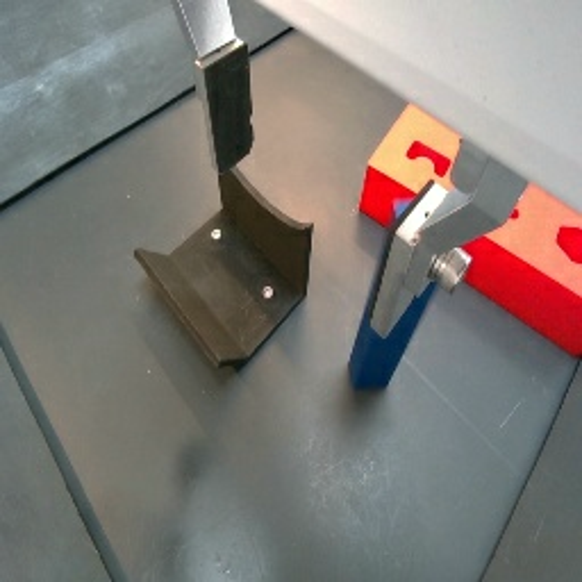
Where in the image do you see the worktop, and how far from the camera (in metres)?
(135,478), 0.270 metres

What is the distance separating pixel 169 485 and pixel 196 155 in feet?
0.941

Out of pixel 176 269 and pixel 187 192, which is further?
pixel 187 192

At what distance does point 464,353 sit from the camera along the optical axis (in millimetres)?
319

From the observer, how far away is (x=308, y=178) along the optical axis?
0.416 m

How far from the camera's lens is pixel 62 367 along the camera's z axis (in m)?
0.308

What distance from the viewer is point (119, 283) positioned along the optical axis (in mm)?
348

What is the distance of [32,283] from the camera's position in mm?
346

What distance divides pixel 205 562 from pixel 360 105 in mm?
435

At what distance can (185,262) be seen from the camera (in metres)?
0.352

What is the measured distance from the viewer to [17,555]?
0.213 metres

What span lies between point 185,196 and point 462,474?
13.30 inches

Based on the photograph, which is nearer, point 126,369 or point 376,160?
point 126,369

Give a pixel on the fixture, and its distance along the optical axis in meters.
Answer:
(228, 278), 0.344 meters

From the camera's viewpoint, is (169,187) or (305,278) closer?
(305,278)

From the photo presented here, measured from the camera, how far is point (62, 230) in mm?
376

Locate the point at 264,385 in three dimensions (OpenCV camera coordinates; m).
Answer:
(-0.017, 0.061, 0.304)

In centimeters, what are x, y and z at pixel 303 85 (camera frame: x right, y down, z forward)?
(2.7, -21.8, 49.8)

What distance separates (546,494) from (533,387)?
0.245 ft
